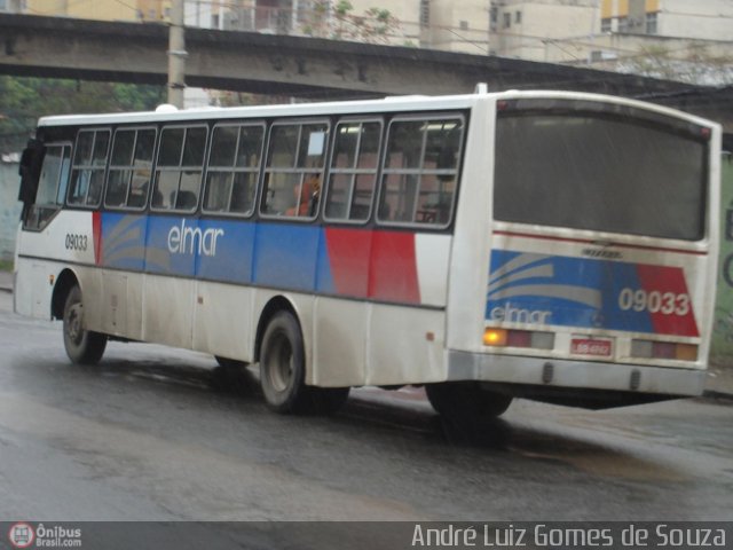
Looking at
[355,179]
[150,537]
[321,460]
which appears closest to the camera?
[150,537]

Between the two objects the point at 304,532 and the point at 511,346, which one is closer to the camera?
the point at 304,532

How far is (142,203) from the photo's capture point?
52.3 feet

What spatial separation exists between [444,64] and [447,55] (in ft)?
1.94

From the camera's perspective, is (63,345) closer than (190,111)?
No

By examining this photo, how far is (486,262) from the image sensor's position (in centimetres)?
1081

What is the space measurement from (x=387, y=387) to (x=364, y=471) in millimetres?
2245

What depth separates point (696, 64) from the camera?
41344 millimetres

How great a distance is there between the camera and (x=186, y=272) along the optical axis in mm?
14953

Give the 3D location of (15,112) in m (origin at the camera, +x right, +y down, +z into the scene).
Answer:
(-15.97, -7.37, 62.97)

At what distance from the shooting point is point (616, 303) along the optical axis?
11273 millimetres

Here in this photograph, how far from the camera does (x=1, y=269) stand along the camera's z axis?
43.6 meters

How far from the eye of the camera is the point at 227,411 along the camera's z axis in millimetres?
13188

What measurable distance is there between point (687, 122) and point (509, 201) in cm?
191

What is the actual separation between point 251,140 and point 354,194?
2.06m

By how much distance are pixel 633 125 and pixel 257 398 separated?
529 centimetres

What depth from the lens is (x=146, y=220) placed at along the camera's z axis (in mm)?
15789

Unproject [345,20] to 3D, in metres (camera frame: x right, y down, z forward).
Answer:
(-0.81, -9.68, 52.59)

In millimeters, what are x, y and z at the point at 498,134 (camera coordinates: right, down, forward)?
(1049, -1113, 10977)

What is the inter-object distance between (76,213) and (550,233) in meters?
7.98

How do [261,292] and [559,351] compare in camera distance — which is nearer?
[559,351]

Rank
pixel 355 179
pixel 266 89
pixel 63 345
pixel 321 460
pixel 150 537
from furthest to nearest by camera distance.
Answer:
pixel 266 89 → pixel 63 345 → pixel 355 179 → pixel 321 460 → pixel 150 537

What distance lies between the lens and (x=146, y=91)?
70.5 metres
